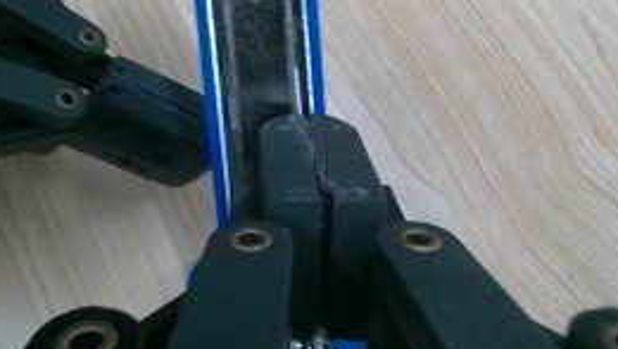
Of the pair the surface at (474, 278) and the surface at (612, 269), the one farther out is the surface at (612, 269).
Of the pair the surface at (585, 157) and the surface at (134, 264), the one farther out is the surface at (585, 157).
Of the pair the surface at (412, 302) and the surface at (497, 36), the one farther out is the surface at (497, 36).
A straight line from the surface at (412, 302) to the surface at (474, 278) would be 8 millimetres long.
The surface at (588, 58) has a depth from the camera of 198 millimetres.
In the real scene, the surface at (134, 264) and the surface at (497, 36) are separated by 154 millimetres, point to point.
